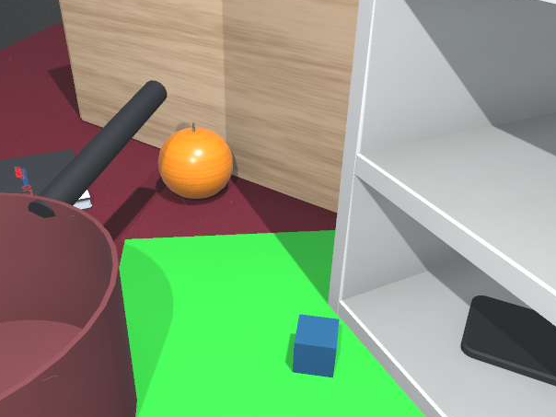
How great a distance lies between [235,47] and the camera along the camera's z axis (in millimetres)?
554

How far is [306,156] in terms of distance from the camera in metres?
0.559

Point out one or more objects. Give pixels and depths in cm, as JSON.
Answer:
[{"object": "cube", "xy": [315, 345], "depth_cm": 36.2}]

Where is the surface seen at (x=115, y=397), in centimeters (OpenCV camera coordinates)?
(-9.1, 10.6, 29.7)

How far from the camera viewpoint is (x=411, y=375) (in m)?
0.361

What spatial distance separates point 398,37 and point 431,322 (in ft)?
0.707

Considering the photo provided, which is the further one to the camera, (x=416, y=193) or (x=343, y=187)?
(x=343, y=187)

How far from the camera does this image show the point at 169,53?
2.006 ft

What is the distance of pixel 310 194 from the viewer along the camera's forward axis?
57.9 cm

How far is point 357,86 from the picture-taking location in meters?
0.337

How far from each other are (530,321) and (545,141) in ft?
0.449

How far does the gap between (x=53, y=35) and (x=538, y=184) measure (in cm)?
113.1

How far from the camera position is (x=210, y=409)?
1.152 ft

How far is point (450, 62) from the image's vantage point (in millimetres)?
355

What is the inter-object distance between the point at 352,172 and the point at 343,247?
2.50 inches

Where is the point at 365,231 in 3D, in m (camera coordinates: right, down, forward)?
(0.067, 0.018, 0.399)
